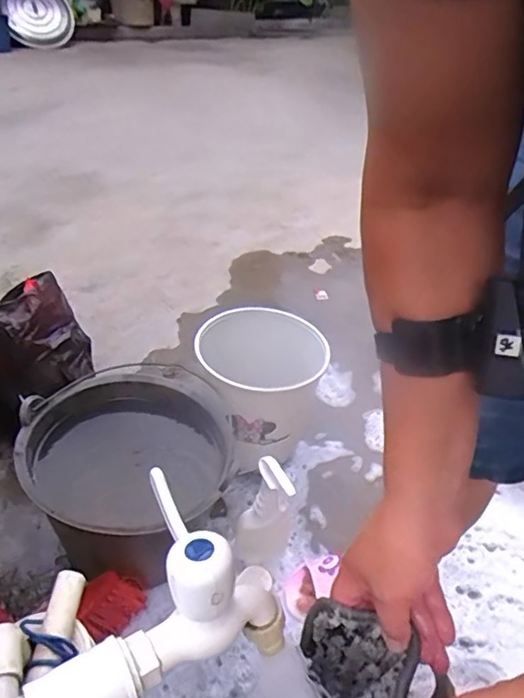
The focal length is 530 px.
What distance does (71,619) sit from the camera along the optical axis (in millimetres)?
579

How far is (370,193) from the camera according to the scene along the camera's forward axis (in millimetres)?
341

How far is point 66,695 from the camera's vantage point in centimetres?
23.4

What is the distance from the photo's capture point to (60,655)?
1.787 ft

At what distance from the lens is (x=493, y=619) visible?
87.4 centimetres

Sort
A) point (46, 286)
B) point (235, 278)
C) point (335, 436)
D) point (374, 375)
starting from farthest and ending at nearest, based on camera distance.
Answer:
point (235, 278) → point (374, 375) → point (335, 436) → point (46, 286)

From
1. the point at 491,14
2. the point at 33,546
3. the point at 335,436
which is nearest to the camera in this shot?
the point at 491,14

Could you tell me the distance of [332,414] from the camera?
1224mm

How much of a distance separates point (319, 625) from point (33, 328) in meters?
0.755

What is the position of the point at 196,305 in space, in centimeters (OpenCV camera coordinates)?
(-18.3, -12.2, 149.3)

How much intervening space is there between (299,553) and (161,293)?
85.1 cm

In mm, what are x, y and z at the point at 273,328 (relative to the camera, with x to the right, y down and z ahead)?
(22, -38, 1016)

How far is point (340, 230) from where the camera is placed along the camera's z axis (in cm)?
191.9

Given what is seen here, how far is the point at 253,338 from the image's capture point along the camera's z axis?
1002 mm

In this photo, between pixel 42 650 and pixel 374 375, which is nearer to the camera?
pixel 42 650

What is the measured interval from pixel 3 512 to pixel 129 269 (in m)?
0.856

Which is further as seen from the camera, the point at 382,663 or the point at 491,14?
the point at 382,663

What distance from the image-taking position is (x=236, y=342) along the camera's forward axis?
3.241 feet

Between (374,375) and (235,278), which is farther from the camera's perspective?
(235,278)

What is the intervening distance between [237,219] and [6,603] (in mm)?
1398

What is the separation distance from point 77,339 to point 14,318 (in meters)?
0.130

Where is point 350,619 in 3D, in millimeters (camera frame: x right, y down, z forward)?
(65, 199, 393)

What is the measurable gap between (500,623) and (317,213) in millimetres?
1488
